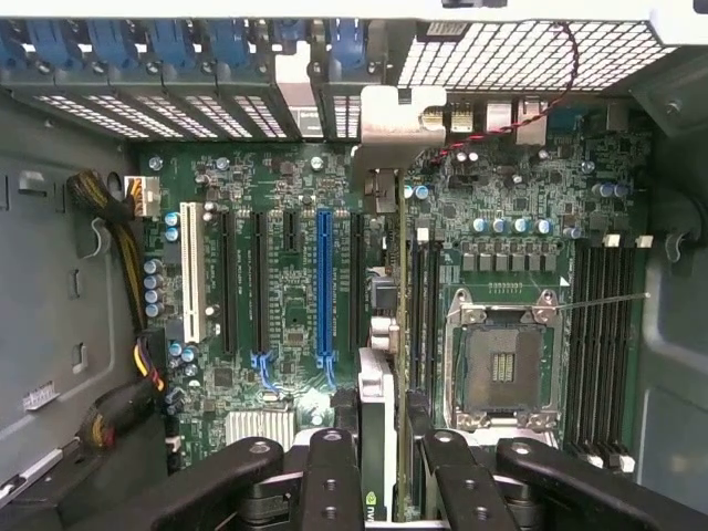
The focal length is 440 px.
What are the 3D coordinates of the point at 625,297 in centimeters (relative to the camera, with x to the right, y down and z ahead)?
(17.4, 1.6, 27.5)

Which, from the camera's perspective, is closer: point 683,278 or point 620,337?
point 683,278

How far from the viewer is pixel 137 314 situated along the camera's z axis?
0.893ft

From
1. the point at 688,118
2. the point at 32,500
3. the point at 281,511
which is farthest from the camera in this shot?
the point at 688,118

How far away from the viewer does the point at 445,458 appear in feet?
0.32

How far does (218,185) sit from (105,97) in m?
0.10

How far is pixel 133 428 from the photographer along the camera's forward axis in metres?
0.23

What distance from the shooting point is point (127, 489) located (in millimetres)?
227

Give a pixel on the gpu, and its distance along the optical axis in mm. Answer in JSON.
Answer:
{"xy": [376, 399], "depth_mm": 136}

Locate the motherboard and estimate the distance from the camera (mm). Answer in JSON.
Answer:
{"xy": [289, 300], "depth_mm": 280}

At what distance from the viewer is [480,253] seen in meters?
0.28

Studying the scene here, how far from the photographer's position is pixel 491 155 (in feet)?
0.89

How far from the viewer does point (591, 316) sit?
278mm

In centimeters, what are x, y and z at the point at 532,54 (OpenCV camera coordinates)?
(7.5, -9.1, 18.1)

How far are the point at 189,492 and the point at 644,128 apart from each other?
0.31 m

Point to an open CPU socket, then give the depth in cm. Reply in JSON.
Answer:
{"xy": [500, 358], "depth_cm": 28.4}

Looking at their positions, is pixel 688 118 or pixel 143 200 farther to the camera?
pixel 143 200

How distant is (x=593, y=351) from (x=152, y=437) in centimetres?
28.0

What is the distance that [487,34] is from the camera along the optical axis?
0.16 meters

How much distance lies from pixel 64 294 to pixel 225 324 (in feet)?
0.29
